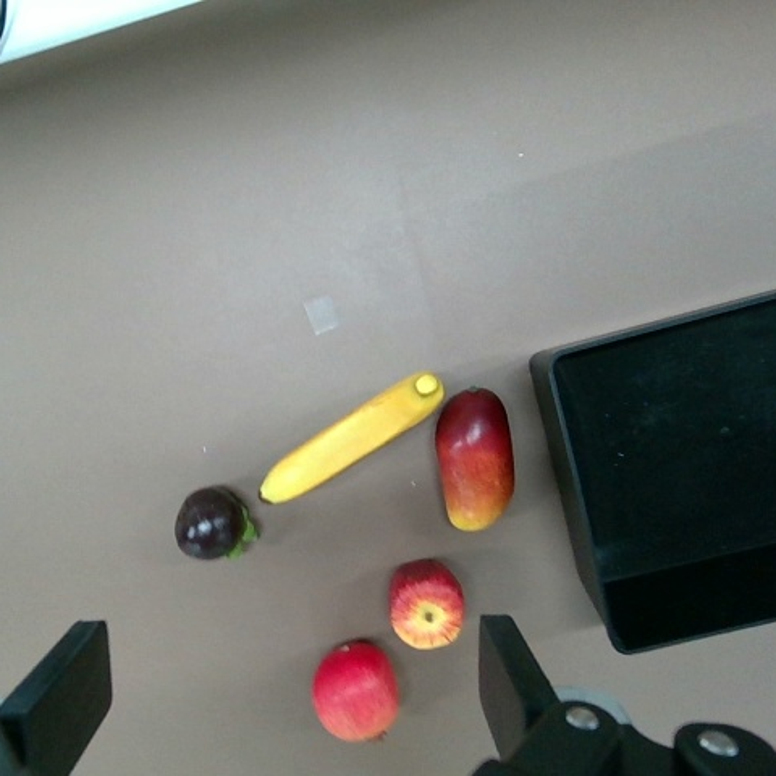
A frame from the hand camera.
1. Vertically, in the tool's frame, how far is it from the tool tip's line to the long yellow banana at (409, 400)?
up: 2.8 centimeters
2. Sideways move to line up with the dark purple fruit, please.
left: 9.6 centimeters
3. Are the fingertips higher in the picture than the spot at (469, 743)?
yes
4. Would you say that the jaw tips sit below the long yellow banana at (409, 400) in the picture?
yes
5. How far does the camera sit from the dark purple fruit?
around 52.7 centimeters
